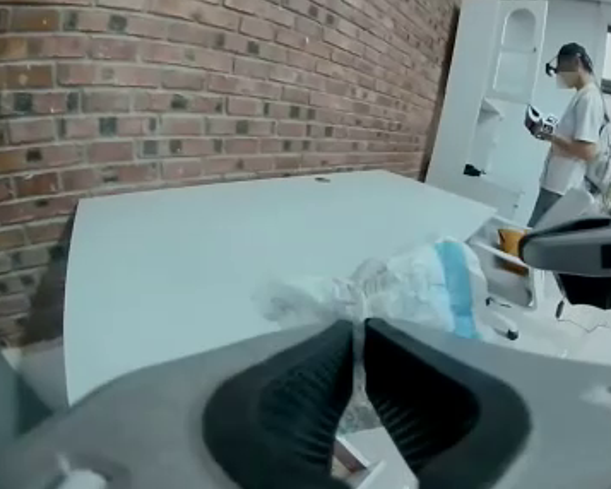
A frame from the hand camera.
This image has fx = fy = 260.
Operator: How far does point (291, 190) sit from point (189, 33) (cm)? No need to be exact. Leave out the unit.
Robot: 52
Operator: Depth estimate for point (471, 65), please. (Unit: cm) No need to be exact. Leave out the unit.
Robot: 115
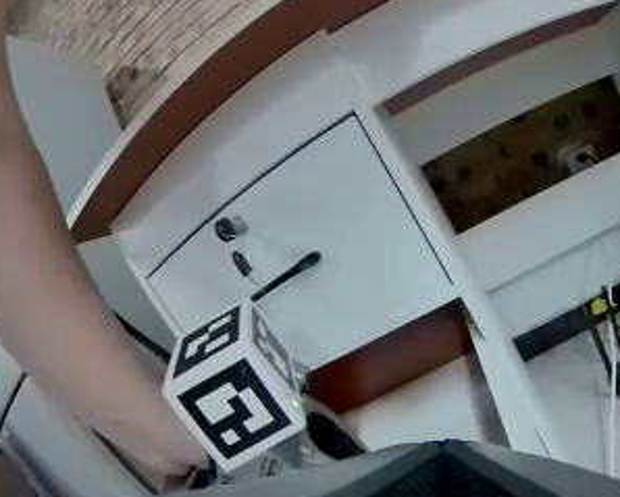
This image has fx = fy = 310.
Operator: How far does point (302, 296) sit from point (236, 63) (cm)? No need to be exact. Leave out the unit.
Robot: 21
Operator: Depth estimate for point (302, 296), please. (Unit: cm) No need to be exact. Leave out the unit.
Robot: 32
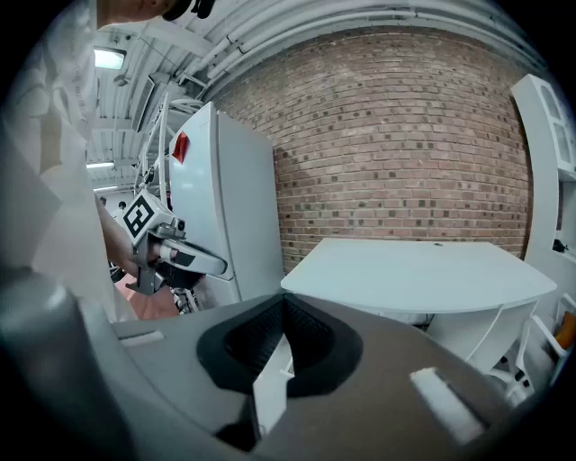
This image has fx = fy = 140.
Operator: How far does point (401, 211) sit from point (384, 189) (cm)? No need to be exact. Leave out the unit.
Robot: 17
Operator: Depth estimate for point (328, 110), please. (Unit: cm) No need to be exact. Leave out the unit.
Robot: 74
